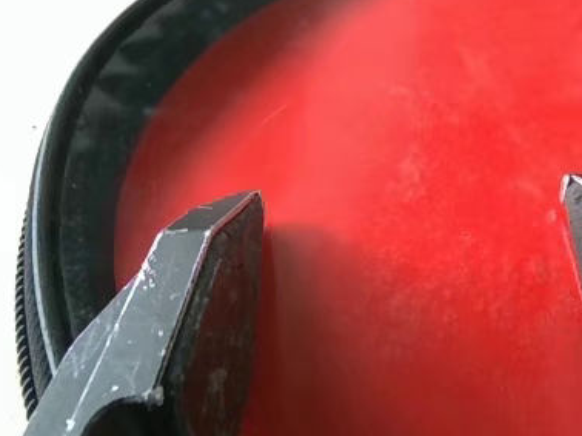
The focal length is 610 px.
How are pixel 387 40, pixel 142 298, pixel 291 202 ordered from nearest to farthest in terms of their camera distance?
pixel 142 298 → pixel 291 202 → pixel 387 40

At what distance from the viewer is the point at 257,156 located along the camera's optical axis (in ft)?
0.41

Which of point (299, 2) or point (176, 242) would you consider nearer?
point (176, 242)

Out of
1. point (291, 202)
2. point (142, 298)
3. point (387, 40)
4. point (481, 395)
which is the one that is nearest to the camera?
point (142, 298)

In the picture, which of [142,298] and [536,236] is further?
[536,236]

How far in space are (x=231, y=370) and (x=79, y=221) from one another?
1.59 inches

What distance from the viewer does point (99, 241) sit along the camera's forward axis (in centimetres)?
10.5

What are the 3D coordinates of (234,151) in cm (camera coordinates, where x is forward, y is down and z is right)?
(12.5, -1.4, -1.1)

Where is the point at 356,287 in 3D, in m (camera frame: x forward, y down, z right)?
(0.108, 0.012, 0.012)

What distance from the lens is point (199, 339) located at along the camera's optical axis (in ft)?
0.22

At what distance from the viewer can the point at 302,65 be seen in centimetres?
14.0

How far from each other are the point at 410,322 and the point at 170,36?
0.261 ft

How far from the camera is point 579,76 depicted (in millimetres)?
135

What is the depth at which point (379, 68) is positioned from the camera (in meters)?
0.14

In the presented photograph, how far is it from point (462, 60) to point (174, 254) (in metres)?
0.10

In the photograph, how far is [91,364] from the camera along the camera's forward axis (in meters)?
0.06

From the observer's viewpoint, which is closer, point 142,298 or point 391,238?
point 142,298

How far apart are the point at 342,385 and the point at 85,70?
0.07 m

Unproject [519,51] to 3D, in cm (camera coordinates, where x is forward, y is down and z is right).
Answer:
(14.0, -4.0, 5.5)

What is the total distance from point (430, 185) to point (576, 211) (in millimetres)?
29

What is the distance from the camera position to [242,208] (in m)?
0.10

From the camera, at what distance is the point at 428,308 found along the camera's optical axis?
105 mm

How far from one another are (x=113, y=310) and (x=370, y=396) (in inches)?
1.82
